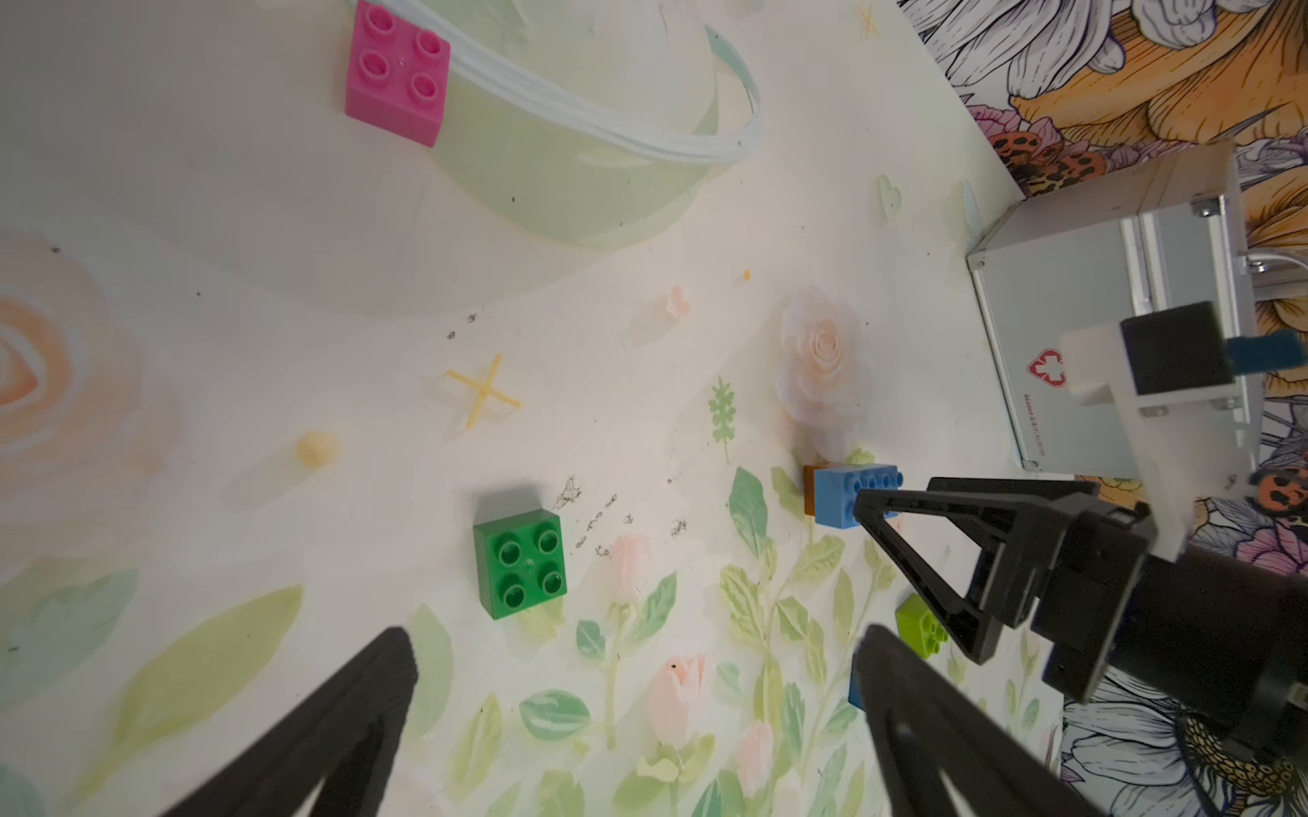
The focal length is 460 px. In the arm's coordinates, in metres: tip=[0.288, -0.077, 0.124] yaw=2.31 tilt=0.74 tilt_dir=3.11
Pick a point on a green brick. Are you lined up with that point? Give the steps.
Green brick: pixel (522, 563)
Where the gripper would land, going straight down: (503, 540)
Error right in the image ≈ 0.008 m
Error up in the image ≈ -0.009 m
Image right, in the arm's axes = (cos(yaw), sin(yaw)) = (cos(2.31), sin(2.31)) = (-0.674, 0.739)
Image up, in the arm's axes = (-sin(yaw), cos(yaw)) = (-0.739, -0.674)
Move = error right × image right + error up × image up = 0.008 × (-0.674, 0.739) + (-0.009) × (-0.739, -0.674) = (0.001, 0.012) m
Goal = tip + move = (0.288, -0.077) + (0.001, 0.012) = (0.289, -0.065) m
Distance to move = √(0.001² + 0.012²) = 0.012 m
Lined up (within 0.02 m)? 0.012 < 0.02, so yes
